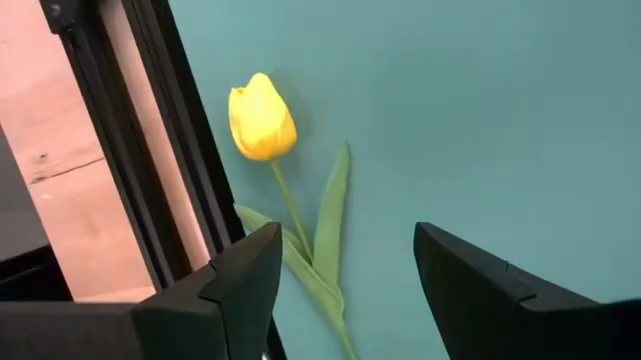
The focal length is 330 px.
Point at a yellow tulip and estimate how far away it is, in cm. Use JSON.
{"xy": [261, 118], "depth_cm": 19.7}
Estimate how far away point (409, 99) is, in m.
0.191
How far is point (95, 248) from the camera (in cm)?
29.0
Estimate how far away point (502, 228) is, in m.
0.192
